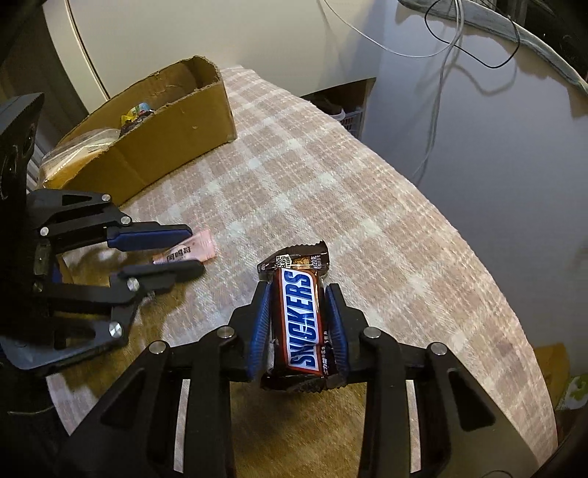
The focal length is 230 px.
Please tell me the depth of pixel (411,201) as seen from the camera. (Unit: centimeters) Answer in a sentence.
It's roughly 15.6 cm from the lens.
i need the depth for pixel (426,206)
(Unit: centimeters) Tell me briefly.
Maybe 15.3 cm.
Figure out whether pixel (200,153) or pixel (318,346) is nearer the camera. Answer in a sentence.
Pixel (318,346) is nearer.
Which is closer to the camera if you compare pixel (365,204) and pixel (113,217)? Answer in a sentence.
Pixel (113,217) is in front.
